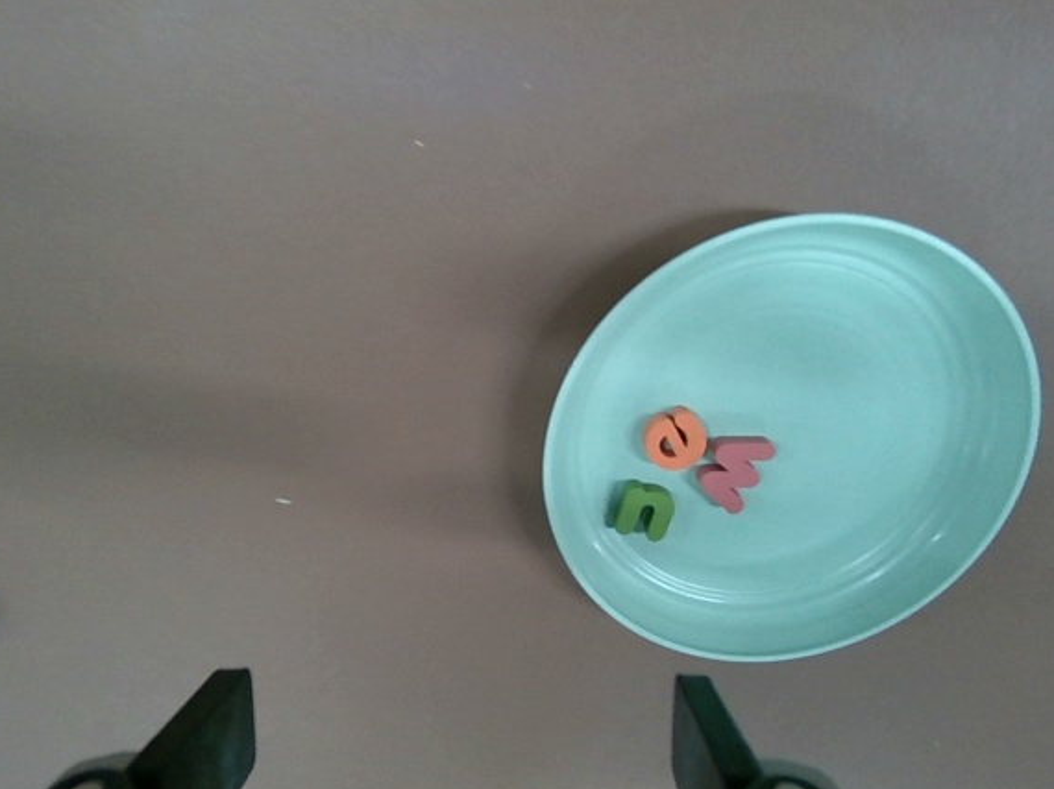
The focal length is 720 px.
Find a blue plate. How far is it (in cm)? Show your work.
Location: (842, 339)
Edge pixels: (578, 579), (1004, 295)
Size in the image = sqrt((1004 - 578)**2 + (579 - 295)**2) = 512 px
Actual size ~ 19.6 cm
Depth = focal length * actual size / size in the image = 720 * 19.6 / 512 = 27.6 cm
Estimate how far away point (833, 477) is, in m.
0.313
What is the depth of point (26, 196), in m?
0.267
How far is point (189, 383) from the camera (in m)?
0.297
